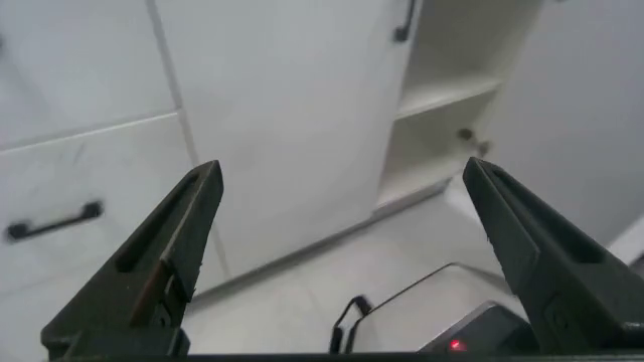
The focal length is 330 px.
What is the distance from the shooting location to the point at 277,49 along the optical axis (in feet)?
1.440

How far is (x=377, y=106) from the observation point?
62.6 centimetres

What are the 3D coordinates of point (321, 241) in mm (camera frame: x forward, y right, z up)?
(922, 9, -157)

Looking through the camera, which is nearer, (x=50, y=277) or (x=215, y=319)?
(x=50, y=277)

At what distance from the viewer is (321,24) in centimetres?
45.0

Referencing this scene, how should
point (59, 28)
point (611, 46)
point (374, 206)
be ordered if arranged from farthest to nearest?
1. point (374, 206)
2. point (611, 46)
3. point (59, 28)

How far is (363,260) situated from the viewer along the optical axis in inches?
35.28

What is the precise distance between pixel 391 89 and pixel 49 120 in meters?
0.517

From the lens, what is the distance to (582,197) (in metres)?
0.779

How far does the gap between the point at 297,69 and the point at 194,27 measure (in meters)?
0.155

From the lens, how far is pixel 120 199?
1.512 ft

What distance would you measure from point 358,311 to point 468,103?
2.086ft

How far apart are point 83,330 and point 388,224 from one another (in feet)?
3.172

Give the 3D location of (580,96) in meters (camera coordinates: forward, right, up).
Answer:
(0.702, 0.573, 0.197)

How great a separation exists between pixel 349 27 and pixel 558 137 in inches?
24.09

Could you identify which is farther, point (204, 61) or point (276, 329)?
point (276, 329)

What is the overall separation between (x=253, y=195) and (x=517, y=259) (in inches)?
21.37

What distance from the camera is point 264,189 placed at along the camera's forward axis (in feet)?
2.002

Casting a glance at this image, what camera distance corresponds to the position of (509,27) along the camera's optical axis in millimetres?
753

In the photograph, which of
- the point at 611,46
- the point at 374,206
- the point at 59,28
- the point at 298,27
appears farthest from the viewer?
the point at 374,206

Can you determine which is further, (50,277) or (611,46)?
(611,46)

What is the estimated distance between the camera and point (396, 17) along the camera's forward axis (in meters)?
0.514

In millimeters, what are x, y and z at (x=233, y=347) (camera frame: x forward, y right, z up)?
(713, -183, -353)
